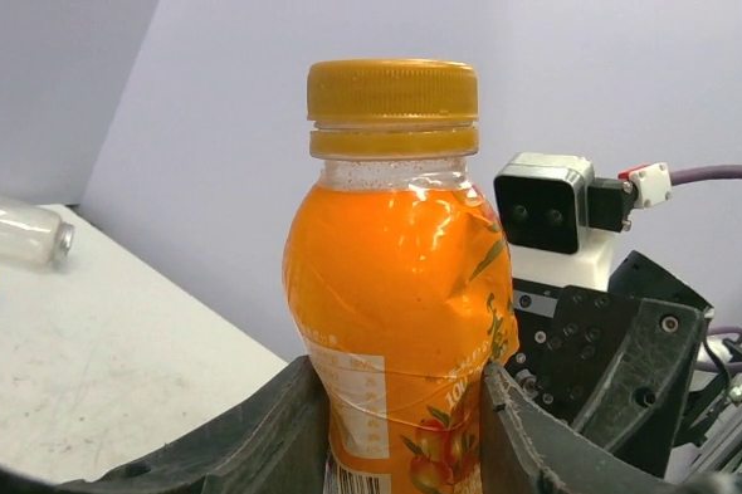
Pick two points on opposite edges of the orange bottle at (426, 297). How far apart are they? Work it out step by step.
Actual span ≈ 5.1 cm
Opposite edges: (292, 312), (511, 289)
Span in pixels = sqrt((511 - 292)^2 + (312 - 289)^2) = 220 px
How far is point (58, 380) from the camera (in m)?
0.55
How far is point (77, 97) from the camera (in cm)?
76.6
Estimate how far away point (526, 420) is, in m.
0.10
